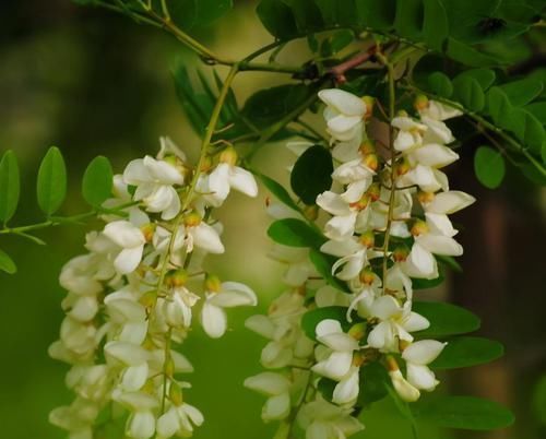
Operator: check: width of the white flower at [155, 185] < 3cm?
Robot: yes
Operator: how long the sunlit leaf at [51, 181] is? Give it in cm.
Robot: 2.7
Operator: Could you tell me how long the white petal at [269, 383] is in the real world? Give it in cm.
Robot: 1.8
